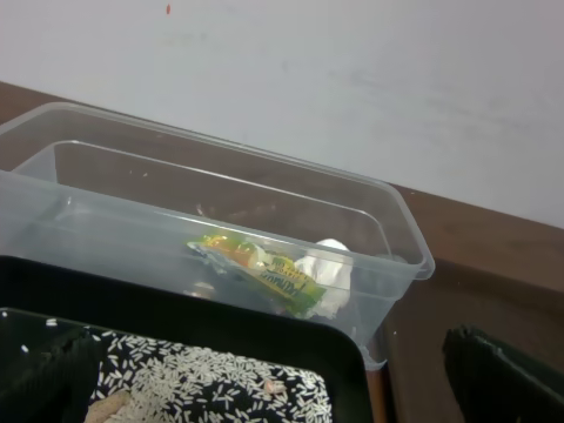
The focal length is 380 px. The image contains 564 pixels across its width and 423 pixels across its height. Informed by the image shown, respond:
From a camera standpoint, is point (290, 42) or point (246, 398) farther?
point (290, 42)

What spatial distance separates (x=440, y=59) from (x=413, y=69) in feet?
0.121

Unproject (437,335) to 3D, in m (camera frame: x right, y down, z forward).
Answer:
(0.142, 0.114, 0.352)

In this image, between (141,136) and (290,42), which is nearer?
(141,136)

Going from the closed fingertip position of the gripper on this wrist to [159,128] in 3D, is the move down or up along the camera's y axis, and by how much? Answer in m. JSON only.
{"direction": "up", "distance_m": 0.107}

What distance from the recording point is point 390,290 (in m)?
0.261

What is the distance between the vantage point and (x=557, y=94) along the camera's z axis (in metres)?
0.544

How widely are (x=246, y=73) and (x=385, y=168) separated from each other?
0.856 ft

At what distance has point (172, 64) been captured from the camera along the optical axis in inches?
21.56

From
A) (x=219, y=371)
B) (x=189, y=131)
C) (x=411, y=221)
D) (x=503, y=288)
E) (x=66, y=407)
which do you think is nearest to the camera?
(x=66, y=407)

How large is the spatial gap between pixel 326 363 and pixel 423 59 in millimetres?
437

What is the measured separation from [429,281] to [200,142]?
0.283 meters

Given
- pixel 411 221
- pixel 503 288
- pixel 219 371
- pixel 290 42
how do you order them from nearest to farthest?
pixel 219 371 < pixel 411 221 < pixel 503 288 < pixel 290 42

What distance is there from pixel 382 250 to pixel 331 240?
0.219 ft

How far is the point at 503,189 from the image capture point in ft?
2.037

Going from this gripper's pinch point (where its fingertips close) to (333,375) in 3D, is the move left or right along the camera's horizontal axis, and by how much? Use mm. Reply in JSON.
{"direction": "right", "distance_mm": 41}

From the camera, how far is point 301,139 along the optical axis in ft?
1.952

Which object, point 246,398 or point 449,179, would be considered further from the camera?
point 449,179

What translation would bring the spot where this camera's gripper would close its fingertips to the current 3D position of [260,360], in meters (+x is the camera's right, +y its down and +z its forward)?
(-0.012, 0.075, 0.183)

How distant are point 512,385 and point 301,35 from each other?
0.526 metres

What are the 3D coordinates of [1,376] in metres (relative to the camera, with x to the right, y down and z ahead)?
(-0.049, 0.029, 0.064)

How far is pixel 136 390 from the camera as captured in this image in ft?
0.772

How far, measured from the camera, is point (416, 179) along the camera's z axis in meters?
0.619

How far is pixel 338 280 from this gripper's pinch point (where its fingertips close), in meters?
0.167

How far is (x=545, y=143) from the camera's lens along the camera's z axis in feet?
1.904

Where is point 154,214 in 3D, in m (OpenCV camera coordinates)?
(-0.078, 0.002, 0.230)

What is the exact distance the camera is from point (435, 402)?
0.289 m
